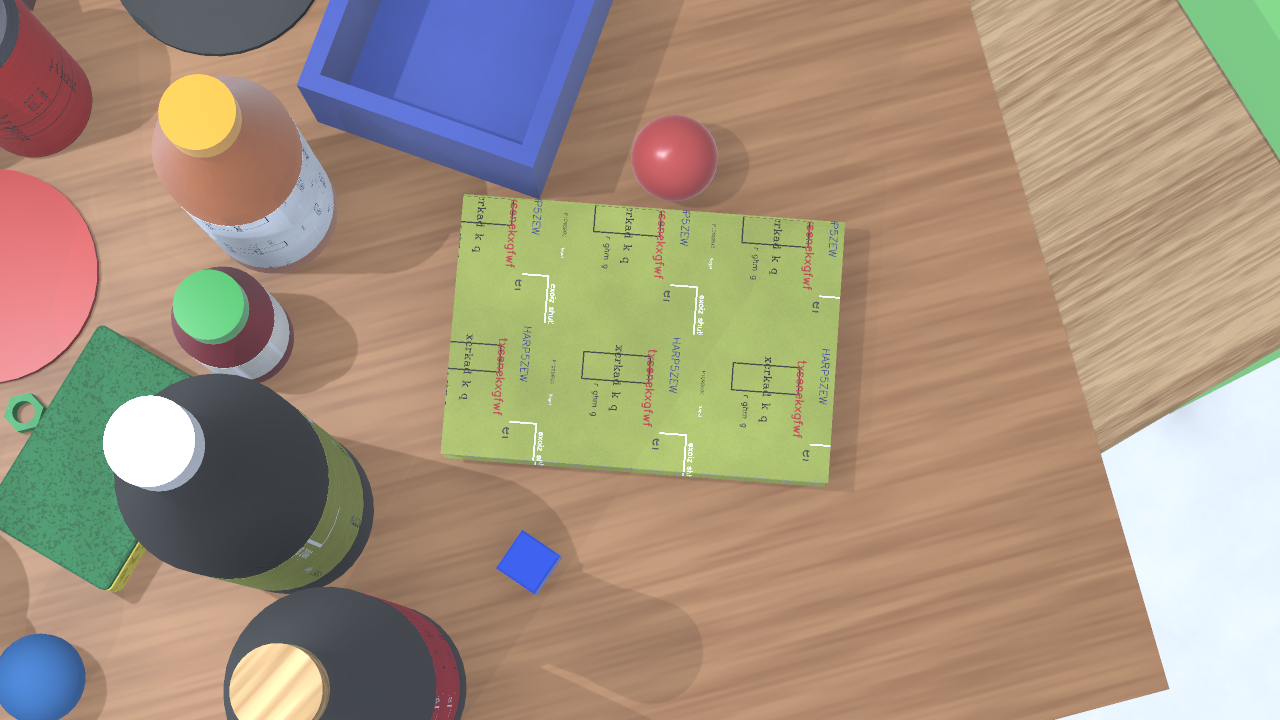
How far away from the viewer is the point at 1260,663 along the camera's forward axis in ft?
5.486

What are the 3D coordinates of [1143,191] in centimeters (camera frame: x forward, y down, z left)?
(106.0, -7.9, -23.5)

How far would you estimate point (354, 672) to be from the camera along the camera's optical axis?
798 millimetres

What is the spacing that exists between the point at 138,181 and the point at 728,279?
0.280 metres

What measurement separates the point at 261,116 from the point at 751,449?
0.268 metres

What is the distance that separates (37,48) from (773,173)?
1.100ft

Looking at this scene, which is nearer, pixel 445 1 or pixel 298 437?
pixel 298 437

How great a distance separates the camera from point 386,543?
3.404 feet

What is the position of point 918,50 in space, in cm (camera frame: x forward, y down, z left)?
(107.0, -14.6, -13.1)

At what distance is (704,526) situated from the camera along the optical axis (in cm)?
103.8

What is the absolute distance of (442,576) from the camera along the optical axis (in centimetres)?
103.5

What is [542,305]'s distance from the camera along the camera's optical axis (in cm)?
103.2

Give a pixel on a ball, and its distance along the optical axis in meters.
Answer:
[40,678], 0.990 meters

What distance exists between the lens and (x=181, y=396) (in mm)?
835

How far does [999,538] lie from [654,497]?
0.520 feet

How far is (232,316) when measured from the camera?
3.137ft

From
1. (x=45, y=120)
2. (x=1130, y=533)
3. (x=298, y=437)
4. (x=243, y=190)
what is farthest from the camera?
(x=1130, y=533)

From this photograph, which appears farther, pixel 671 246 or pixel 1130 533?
pixel 1130 533
